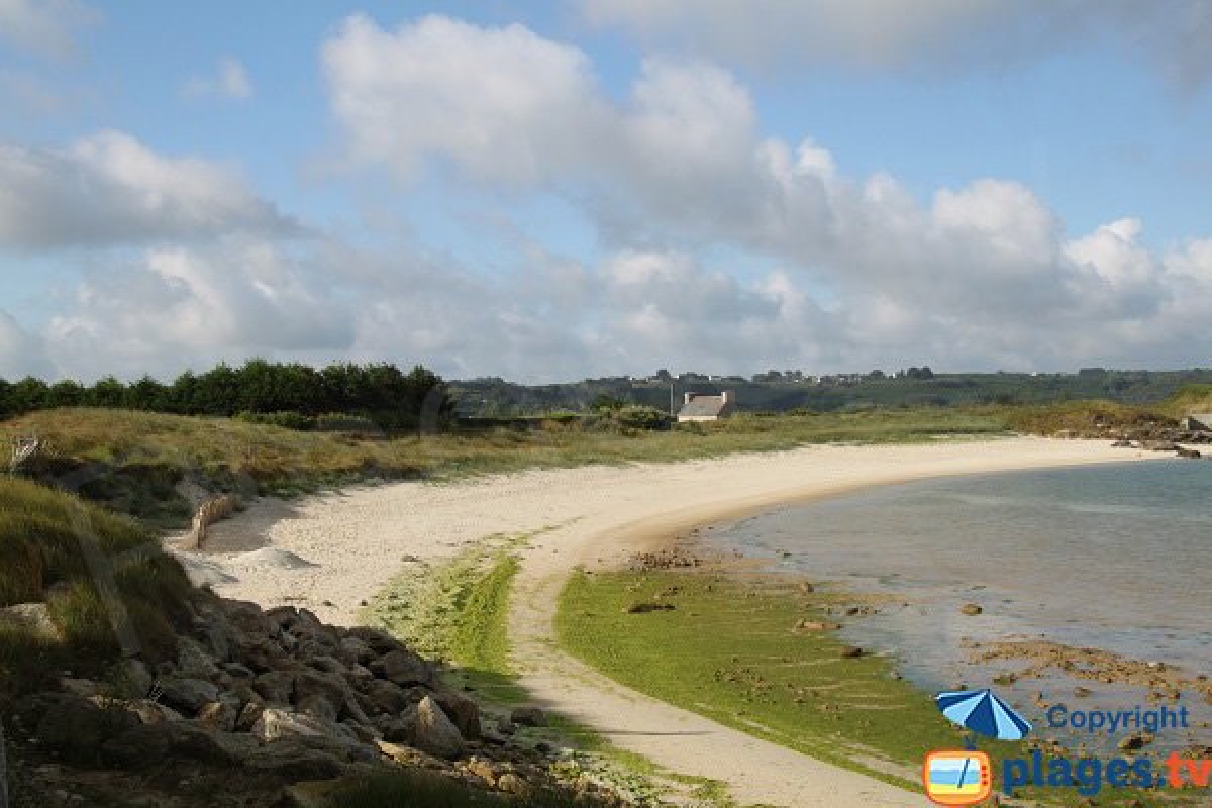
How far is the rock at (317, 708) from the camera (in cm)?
955.1
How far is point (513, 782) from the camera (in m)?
8.188
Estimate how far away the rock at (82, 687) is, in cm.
839.8
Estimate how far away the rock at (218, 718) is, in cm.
853.1
